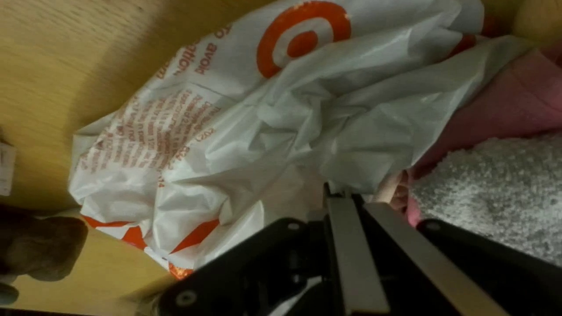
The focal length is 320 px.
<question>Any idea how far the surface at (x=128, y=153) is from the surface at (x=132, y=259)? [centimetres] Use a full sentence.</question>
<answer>The actual distance between the surface at (x=128, y=153) and the surface at (x=132, y=259) is close to 22.6 cm.</answer>
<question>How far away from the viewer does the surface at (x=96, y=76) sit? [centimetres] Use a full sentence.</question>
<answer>In camera coordinates, the surface at (x=96, y=76) has a depth of 17.4 cm.</answer>
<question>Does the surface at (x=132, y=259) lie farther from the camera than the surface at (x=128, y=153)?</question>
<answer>Yes.</answer>
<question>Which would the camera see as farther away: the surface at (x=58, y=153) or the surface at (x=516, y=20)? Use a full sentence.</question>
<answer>As for the surface at (x=58, y=153) and the surface at (x=516, y=20), the farther away is the surface at (x=58, y=153).</answer>
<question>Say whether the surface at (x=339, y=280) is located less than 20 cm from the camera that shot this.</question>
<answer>Yes.</answer>
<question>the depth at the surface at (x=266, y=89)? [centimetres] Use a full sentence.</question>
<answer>Along the camera's viewing axis, the surface at (x=266, y=89) is 15.8 cm out.</answer>
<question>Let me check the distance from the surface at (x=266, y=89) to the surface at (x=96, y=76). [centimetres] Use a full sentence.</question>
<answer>The 3D distance between the surface at (x=266, y=89) and the surface at (x=96, y=76) comes to 9.4 cm.</answer>
